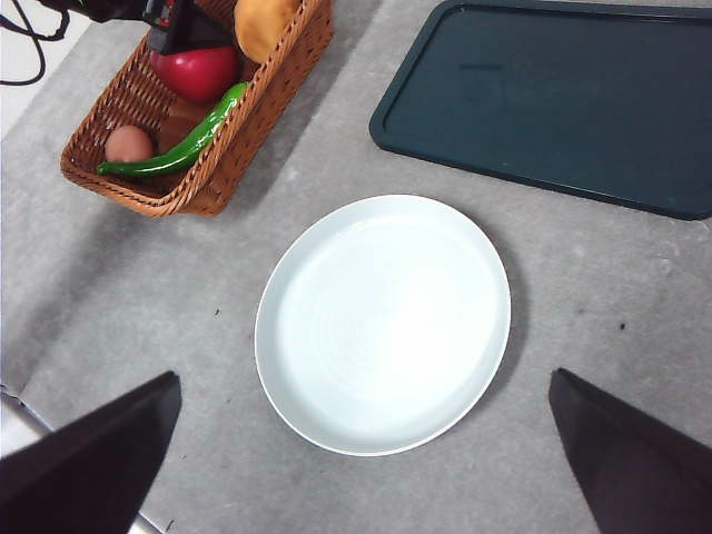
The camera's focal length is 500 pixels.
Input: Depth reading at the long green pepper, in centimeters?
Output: about 45 cm
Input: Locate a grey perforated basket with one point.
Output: I can't see the grey perforated basket here.
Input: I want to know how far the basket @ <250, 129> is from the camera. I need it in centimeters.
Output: about 45 cm
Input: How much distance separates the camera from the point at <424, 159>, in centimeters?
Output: about 40 cm
